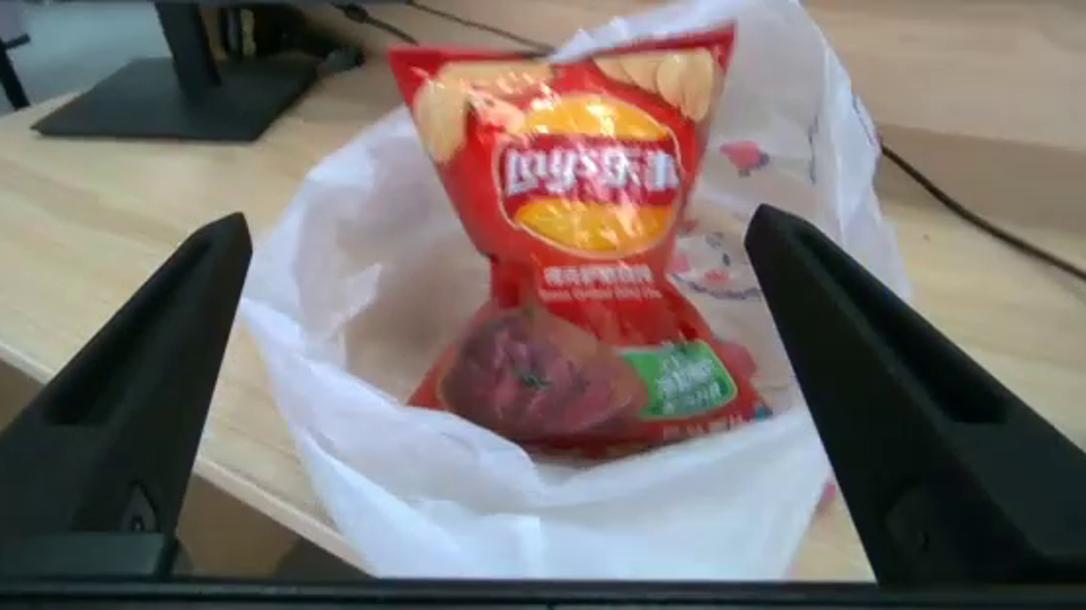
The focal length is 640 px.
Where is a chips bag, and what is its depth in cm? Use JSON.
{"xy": [588, 366], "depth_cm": 22.6}
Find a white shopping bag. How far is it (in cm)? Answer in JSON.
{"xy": [449, 505], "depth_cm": 21.0}
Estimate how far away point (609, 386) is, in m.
0.228
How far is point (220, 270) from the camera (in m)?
0.104
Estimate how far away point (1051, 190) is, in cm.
43.1
